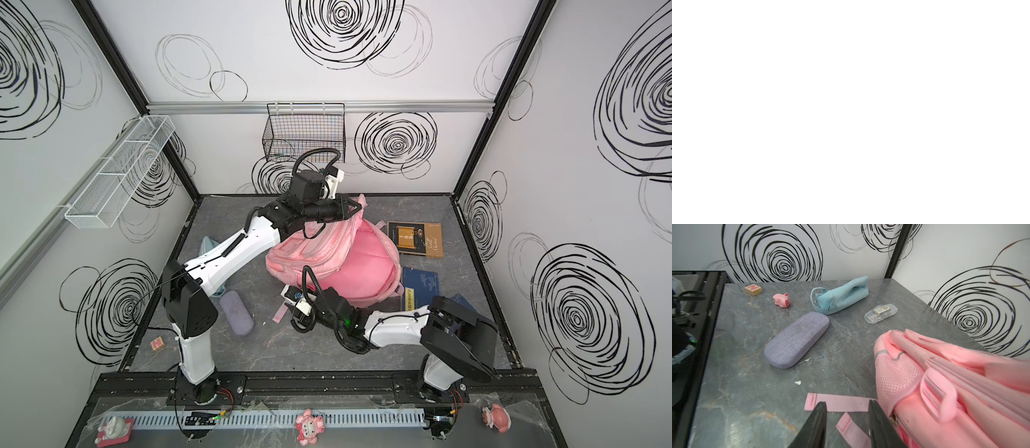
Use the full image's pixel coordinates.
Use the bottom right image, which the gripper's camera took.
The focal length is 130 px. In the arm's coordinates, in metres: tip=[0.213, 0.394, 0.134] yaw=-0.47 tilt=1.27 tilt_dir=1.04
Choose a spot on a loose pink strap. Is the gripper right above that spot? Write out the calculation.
Loose pink strap: pixel (838, 402)
Going straight down, the gripper lands at: (828, 438)
Offset right in the picture ≈ 0.013 m
Offset up in the picture ≈ 0.048 m
Picture right, in the arm's axes = (cos(yaw), sin(yaw)) = (cos(-0.47), sin(-0.47)) = (0.892, -0.453)
Picture up, in the arm's axes = (-sin(yaw), cos(yaw)) = (0.453, 0.892)
Move = offset right × picture right + offset up × picture up = 0.013 × (0.892, -0.453) + 0.048 × (0.453, 0.892) = (0.033, 0.037) m
New position = tip + move = (0.213, 0.394) + (0.033, 0.037) = (0.246, 0.431) m
Distance to move = √(0.033² + 0.037²) = 0.050 m
Lined up (within 0.02 m)? 0.050 ≥ 0.02, so no
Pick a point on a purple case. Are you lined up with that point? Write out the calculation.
Purple case: pixel (796, 340)
Going straight down, the gripper lands at: (828, 438)
Offset right in the picture ≈ -0.078 m
Offset up in the picture ≈ 0.136 m
Picture right, in the arm's axes = (cos(yaw), sin(yaw)) = (cos(-0.47), sin(-0.47)) = (0.892, -0.453)
Picture up, in the arm's axes = (-sin(yaw), cos(yaw)) = (0.453, 0.892)
Move = offset right × picture right + offset up × picture up = -0.078 × (0.892, -0.453) + 0.136 × (0.453, 0.892) = (-0.008, 0.157) m
New position = tip + move = (0.213, 0.394) + (-0.008, 0.157) = (0.205, 0.551) m
Distance to move = √((-0.008)² + 0.157²) = 0.157 m
Lined up (within 0.02 m)? 0.157 ≥ 0.02, so no
